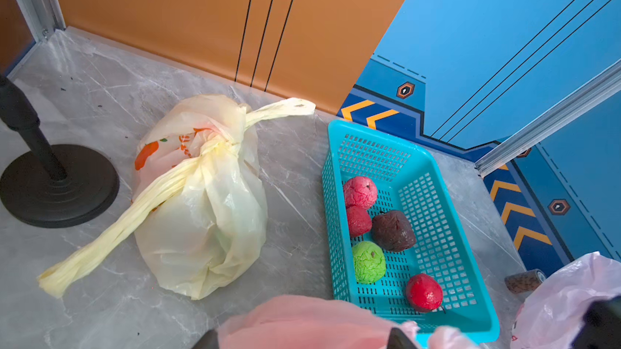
Where should a robot be, left or right of the black microphone stand @ (57, 186), to push it away from the side edge of the picture it's nearest? left
Suppose a robot must pull the knotted yellow bag @ (204, 214), not push it, so it lines up with the image centre. Which side of the knotted yellow bag @ (204, 214) should the gripper hold, left or right? right
